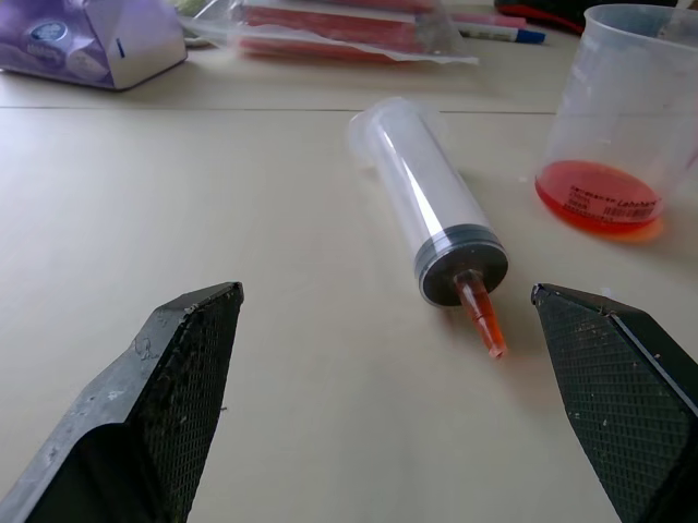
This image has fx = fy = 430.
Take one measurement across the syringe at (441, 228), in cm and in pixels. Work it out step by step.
Real span ≈ 3.4 cm
Endpoints: (409, 245), (480, 209)
Span in the image = √((480 - 409)² + (245 - 209)²) = 80 px
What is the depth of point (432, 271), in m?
0.165
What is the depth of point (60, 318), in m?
0.156
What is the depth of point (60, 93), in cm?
32.6
